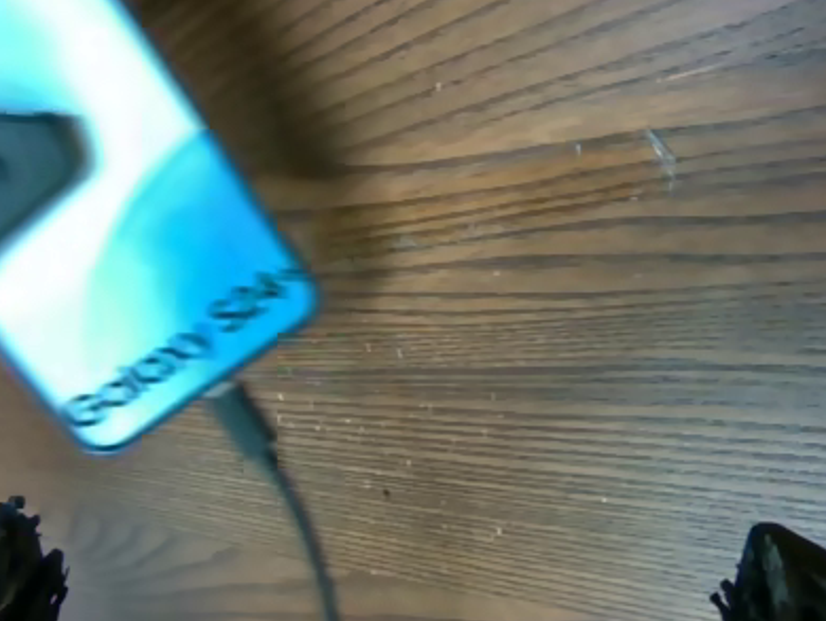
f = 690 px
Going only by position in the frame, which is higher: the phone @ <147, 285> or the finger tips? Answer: In the frame, the phone @ <147, 285> appears higher than the finger tips.
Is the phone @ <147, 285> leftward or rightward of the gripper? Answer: The lateral correction needed for the phone @ <147, 285> is to the left.
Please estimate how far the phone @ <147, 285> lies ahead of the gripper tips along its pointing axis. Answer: To be level with the phone @ <147, 285>, the gripper must still advance 89 millimetres.
